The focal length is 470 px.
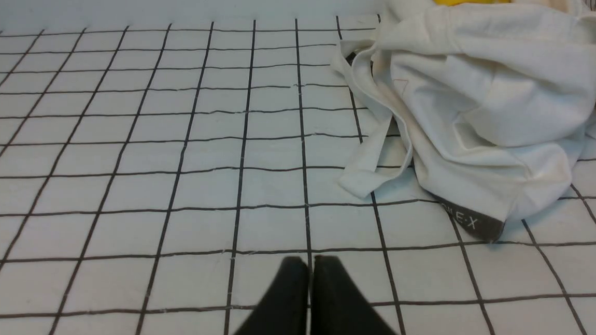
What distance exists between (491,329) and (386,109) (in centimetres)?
17.4

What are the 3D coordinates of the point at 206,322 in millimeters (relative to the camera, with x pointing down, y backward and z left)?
(84, -253, 50)

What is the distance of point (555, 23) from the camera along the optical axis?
288 millimetres

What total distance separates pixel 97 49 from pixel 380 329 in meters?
0.479

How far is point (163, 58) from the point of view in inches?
18.31

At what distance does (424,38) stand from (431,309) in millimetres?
165

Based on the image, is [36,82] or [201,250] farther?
[36,82]

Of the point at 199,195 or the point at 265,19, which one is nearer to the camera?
the point at 199,195

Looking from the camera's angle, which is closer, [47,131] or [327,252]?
[327,252]

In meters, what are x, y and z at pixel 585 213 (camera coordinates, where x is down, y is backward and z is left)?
(0.030, -0.306, -0.188)

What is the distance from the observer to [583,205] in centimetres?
31.1

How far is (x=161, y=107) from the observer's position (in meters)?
0.403

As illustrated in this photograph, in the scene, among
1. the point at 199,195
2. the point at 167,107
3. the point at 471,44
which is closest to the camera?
the point at 471,44

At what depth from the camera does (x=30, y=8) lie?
50.2cm

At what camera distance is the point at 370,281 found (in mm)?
270

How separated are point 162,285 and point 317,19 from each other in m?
0.358

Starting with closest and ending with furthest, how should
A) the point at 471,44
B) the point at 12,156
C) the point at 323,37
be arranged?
the point at 471,44 → the point at 12,156 → the point at 323,37

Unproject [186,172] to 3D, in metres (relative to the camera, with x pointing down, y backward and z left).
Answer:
(0.003, -0.342, 0.081)

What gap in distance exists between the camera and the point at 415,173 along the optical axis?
334mm

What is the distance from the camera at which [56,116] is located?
0.396 metres

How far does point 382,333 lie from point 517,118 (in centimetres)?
25.6

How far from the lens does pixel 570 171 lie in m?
0.305

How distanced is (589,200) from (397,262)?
0.145 meters
